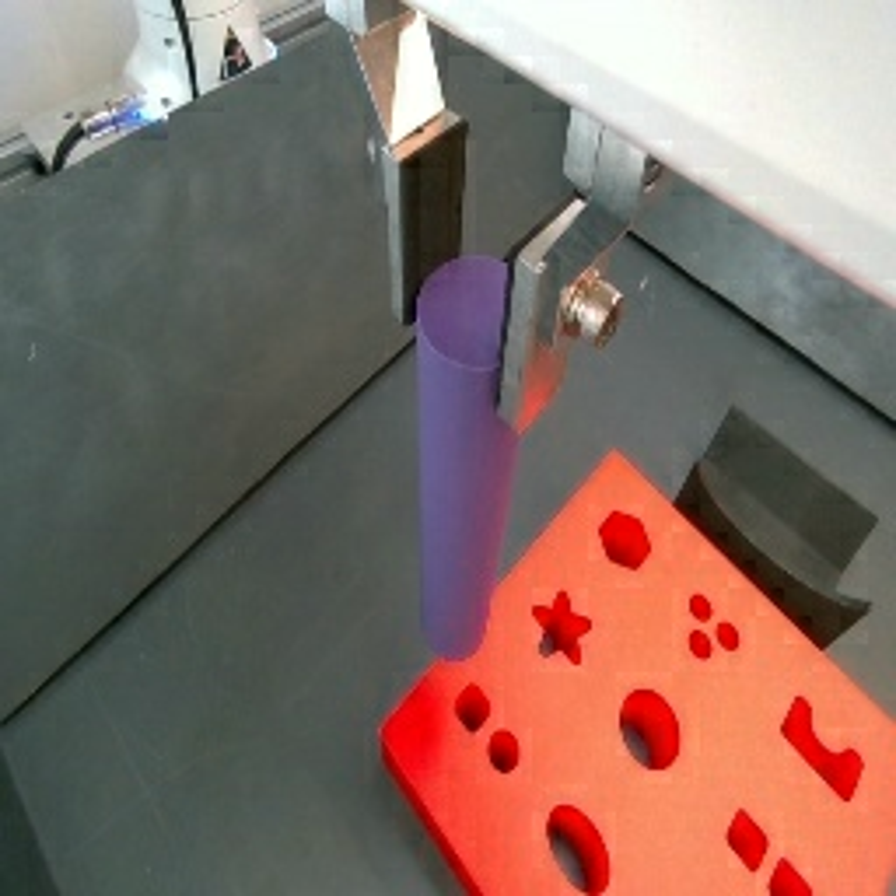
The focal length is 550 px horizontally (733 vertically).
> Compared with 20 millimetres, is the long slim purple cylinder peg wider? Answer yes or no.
yes
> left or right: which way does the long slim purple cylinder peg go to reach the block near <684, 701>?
right
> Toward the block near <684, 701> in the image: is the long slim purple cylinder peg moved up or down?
down
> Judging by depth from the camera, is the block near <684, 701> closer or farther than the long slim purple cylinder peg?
farther
